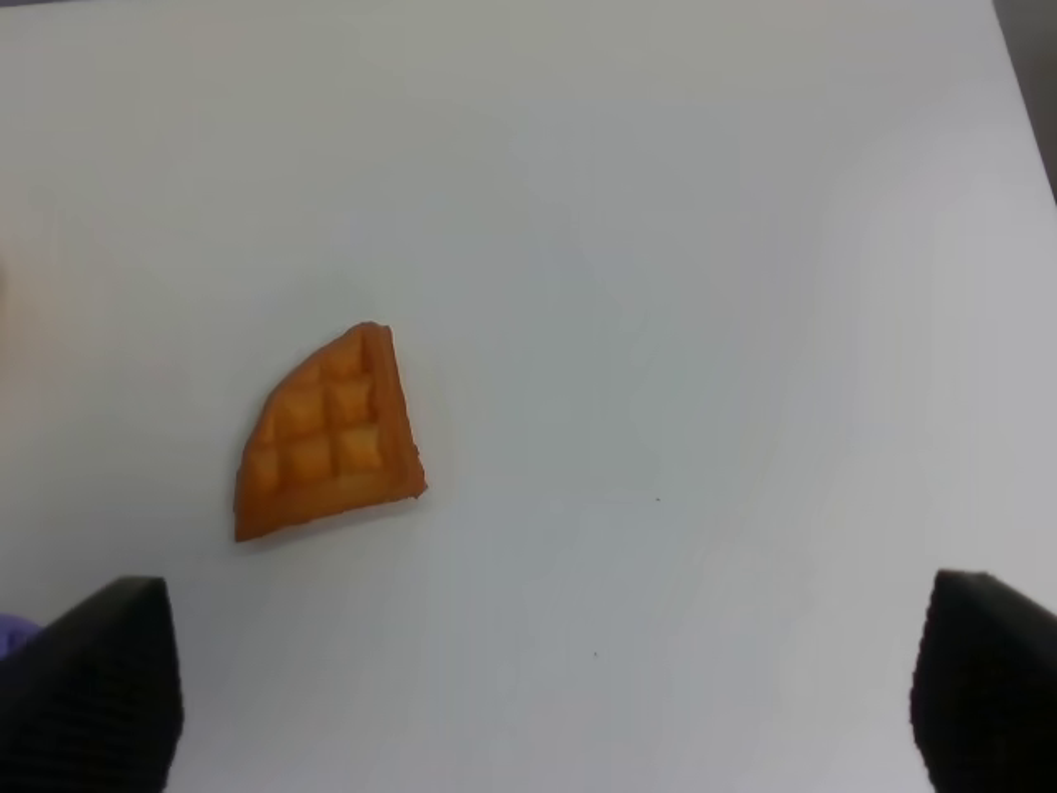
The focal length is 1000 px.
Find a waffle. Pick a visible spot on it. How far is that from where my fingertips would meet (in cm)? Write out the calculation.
Where the fingertips would meet: at (552, 647), depth: about 12.0 cm
Waffle: at (327, 436), depth: about 44.6 cm
Forward = object depth - fingertip depth = 44.6 - 12.0 = 32.6 cm
Right of the fingertips: about -9.3 cm
Down from the fingertips: about -1.2 cm
Total distance = sqrt(forward^2 + right^2 + down^2) = sqrt(32.6^2 + (-9.3)^2 + (-1.2)^2) = 33.9 cm
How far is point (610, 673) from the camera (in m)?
0.437
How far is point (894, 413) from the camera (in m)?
0.476
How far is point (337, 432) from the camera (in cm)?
44.7
